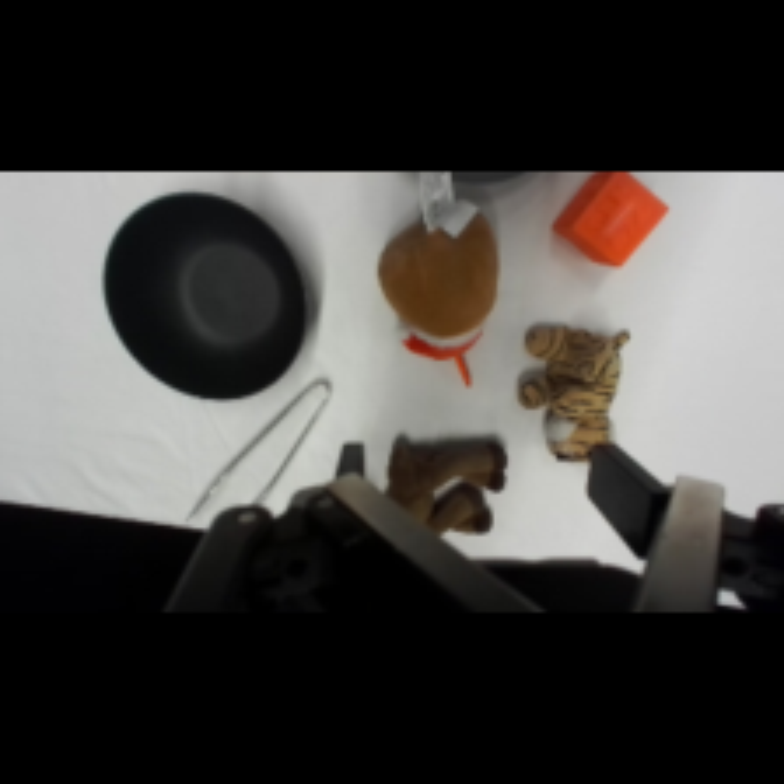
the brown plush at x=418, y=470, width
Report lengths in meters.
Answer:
The real-world width of the brown plush at x=418, y=470 is close to 0.121 m.
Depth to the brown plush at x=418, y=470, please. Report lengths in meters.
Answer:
Measured from the camera, the brown plush at x=418, y=470 is 0.433 m away.
